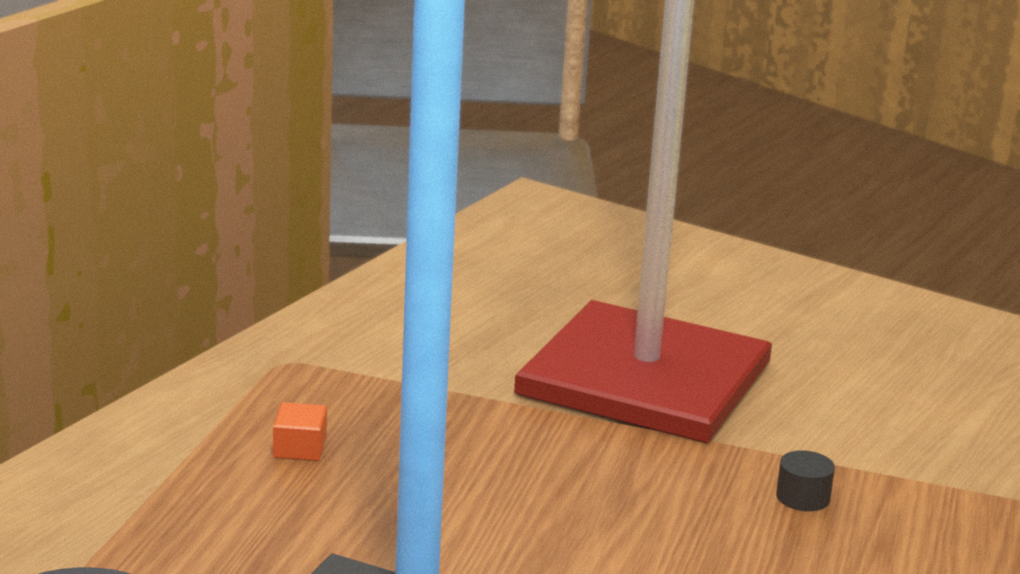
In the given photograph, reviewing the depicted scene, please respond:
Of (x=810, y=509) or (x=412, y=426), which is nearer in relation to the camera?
(x=412, y=426)

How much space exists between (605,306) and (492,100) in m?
1.686

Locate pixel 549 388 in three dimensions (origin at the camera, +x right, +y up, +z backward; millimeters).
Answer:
(22, -56, -1069)

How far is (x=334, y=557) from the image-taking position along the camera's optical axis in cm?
89.6

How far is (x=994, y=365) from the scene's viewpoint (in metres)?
1.149

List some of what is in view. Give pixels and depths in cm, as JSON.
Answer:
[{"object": "block", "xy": [300, 431], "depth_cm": 99.6}]

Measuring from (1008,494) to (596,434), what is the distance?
0.217 m

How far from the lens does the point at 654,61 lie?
4.667m

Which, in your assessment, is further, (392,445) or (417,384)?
(392,445)

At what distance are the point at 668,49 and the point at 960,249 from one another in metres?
2.814

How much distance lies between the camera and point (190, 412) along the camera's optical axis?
1046 mm

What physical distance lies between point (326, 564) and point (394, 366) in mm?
233

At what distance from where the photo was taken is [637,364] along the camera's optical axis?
109.0cm

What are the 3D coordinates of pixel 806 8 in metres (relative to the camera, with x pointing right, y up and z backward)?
(0.671, 0.629, -4.401)

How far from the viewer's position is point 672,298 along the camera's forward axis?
1.211m

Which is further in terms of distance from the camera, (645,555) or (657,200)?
(657,200)

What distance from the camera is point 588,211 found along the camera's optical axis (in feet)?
4.369

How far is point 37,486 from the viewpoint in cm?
96.9
